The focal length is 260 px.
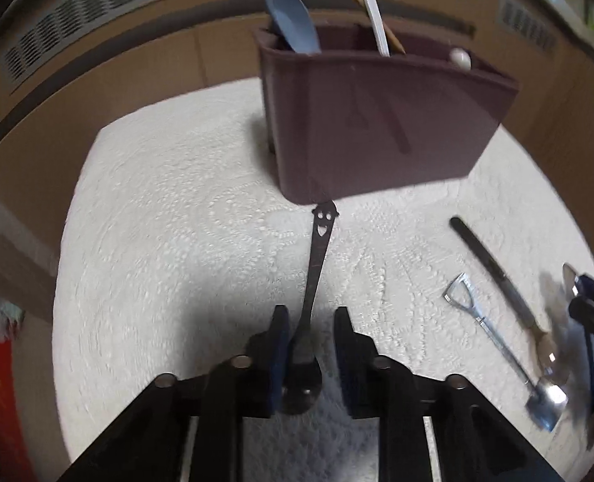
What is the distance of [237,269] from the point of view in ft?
0.498

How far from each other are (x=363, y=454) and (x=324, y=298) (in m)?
0.094

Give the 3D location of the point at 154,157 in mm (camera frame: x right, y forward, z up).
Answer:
(-137, 209, 79)

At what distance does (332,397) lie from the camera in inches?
4.49

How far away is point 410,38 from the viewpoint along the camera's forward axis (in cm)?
14.0

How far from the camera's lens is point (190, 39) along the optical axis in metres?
0.222

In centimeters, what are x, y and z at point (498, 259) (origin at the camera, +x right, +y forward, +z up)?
(15.5, 15.2, -1.4)

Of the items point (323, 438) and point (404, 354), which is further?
point (404, 354)

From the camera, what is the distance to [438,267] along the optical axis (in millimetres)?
151

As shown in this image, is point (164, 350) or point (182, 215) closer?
point (164, 350)

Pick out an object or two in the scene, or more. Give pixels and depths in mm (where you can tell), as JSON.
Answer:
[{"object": "steel smiley-handled spoon", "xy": [318, 250], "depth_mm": 157}, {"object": "white spoon", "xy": [374, 13]}, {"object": "blue spoon", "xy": [293, 21]}, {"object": "maroon utensil holder", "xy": [374, 117], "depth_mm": 123}]

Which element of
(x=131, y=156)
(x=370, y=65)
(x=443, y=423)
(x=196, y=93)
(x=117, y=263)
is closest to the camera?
(x=443, y=423)

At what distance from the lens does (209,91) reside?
27.7cm

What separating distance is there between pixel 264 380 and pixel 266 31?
172 mm

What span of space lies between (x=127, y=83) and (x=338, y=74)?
31.1cm

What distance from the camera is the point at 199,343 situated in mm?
129

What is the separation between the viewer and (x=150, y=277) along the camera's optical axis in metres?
0.149

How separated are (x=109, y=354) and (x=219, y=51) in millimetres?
338
